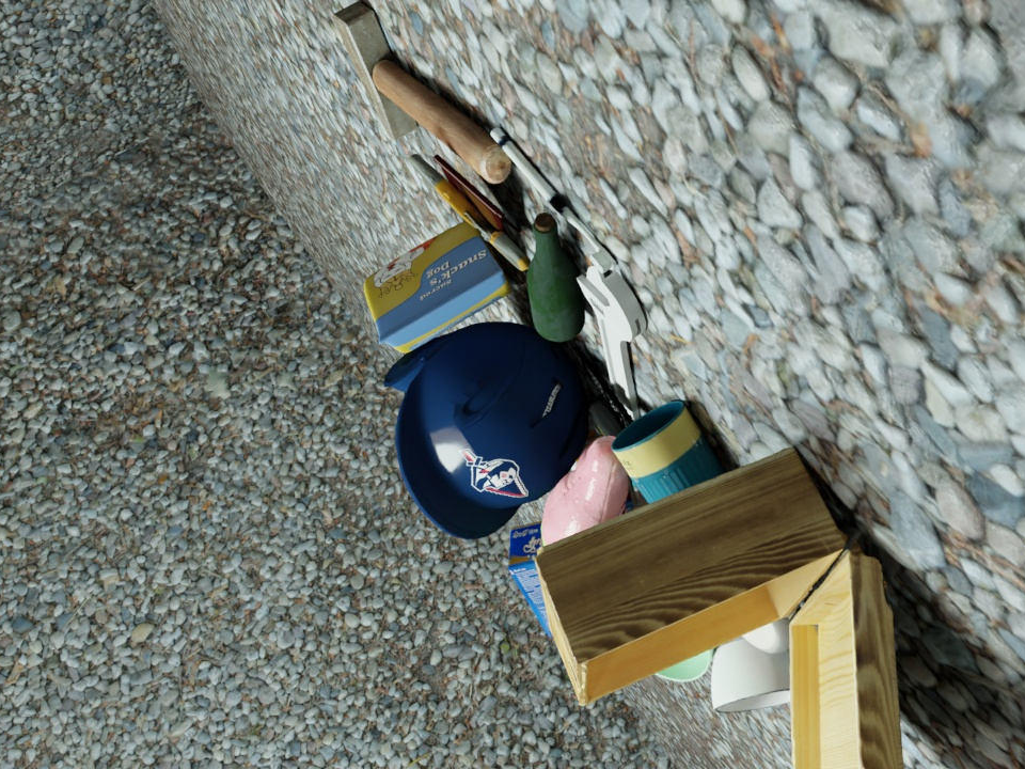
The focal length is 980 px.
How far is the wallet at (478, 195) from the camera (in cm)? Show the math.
Edge pixels: (434, 155), (509, 229)
Physical size across the line of sight ≈ 11.0 cm
Size in the image = √((509 - 434)² + (229 - 155)²) = 105 px
Distance from the camera = focal length × physical size / size in the image = 980 × 11.0 / 105 = 102.7 cm
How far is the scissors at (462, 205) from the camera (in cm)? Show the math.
Edge pixels: (411, 154), (529, 264)
Physical size across the line of sight ≈ 17.1 cm
Size in the image = √((529 - 411)² + (264 - 154)²) = 161 px
Distance from the camera = focal length × physical size / size in the image = 980 × 17.1 / 161 = 104.1 cm
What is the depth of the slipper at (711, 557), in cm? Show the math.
Edge pixels: (606, 607), (818, 521)
Physical size across the line of sight ≈ 24.9 cm
Size in the image = √((818 - 606)² + (607 - 521)²) = 229 px
Distance from the camera = focal length × physical size / size in the image = 980 × 24.9 / 229 = 106.6 cm
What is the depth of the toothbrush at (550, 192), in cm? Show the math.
Edge pixels: (497, 126), (618, 268)
Physical size across the line of sight ≈ 17.2 cm
Size in the image = √((618 - 497)² + (268 - 126)²) = 187 px
Distance from the camera = focal length × physical size / size in the image = 980 × 17.2 / 187 = 90.1 cm
